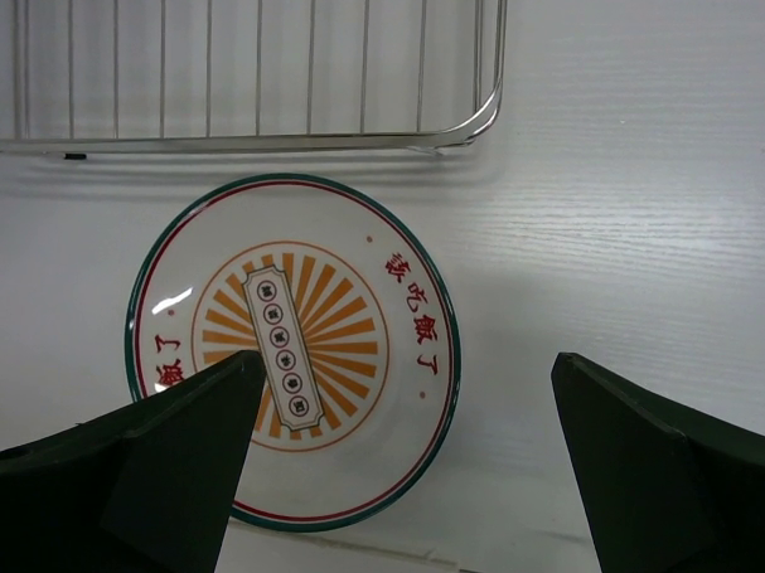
the large plate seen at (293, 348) sideways correction:
6.5 cm to the left
fingertip advance needed to reach the large plate:
8.2 cm
